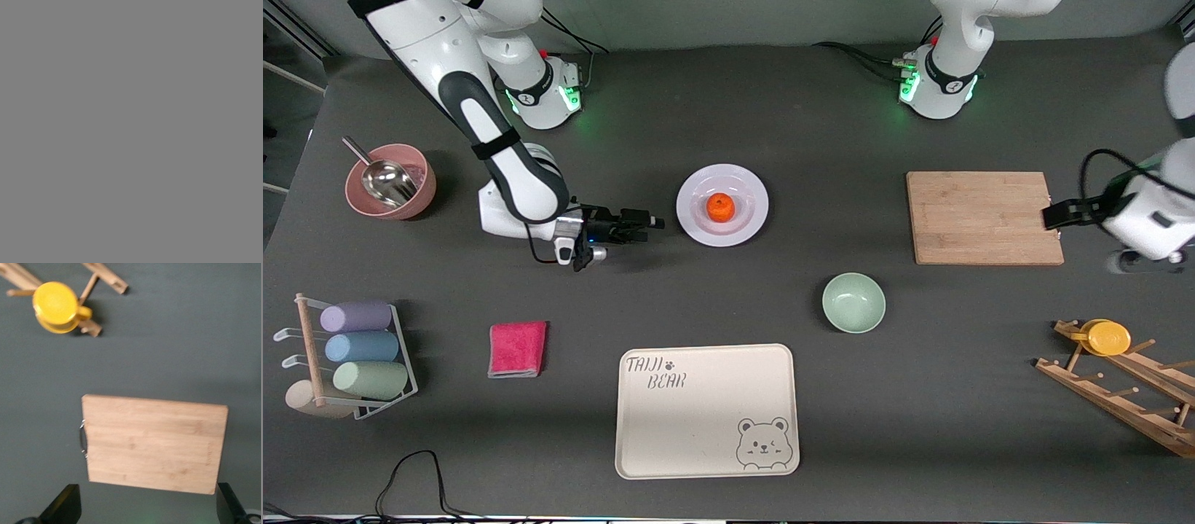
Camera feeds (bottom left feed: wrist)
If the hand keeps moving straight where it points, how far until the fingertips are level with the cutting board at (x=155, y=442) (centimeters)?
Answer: 39.1 cm
